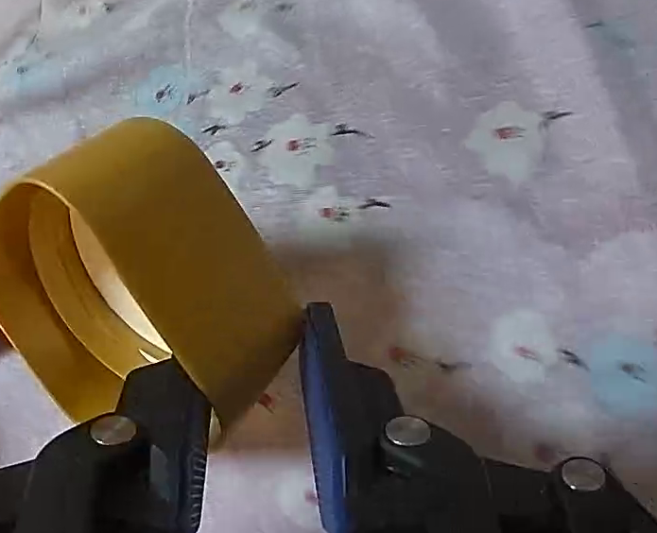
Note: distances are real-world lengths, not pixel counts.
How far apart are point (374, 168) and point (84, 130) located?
0.364 feet

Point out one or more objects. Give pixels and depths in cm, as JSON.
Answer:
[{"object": "yellow cap", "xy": [129, 263], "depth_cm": 8.6}]

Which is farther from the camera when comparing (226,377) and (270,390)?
(270,390)

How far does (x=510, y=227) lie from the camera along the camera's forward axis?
150 millimetres

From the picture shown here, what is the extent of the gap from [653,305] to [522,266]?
1.48 inches

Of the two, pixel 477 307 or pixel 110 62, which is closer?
pixel 477 307

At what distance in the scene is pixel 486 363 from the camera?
139 millimetres

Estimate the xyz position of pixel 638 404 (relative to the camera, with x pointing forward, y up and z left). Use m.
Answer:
(0.125, -0.036, -0.076)

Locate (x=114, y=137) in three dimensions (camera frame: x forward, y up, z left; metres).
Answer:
(0.101, 0.024, 0.040)

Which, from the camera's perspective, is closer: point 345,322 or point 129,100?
point 345,322

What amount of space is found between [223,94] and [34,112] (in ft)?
0.284

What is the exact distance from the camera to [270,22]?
7.83 inches

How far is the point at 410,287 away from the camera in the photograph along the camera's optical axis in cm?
15.1

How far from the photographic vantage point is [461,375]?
139 mm

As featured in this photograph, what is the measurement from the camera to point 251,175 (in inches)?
6.87

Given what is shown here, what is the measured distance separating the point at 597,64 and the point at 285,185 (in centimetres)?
10.4

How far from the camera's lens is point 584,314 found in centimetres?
13.7

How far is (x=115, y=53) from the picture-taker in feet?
0.694
